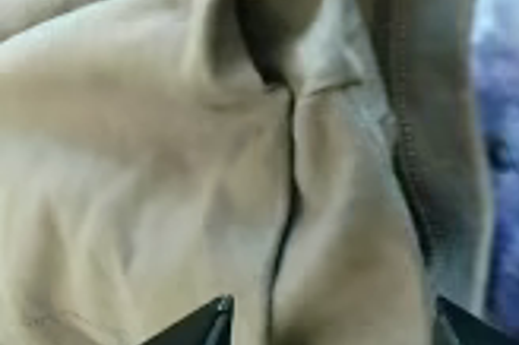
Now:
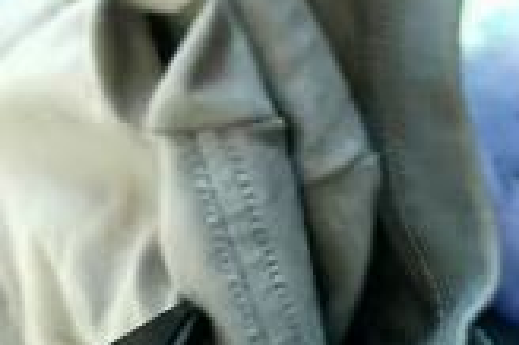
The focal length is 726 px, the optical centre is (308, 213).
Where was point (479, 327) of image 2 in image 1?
on the gripper
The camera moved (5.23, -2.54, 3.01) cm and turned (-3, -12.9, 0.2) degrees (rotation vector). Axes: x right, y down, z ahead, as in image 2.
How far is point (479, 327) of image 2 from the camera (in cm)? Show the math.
In image 1: it moves with the camera, so can't triangulate
Depth ≈ 14.7 cm
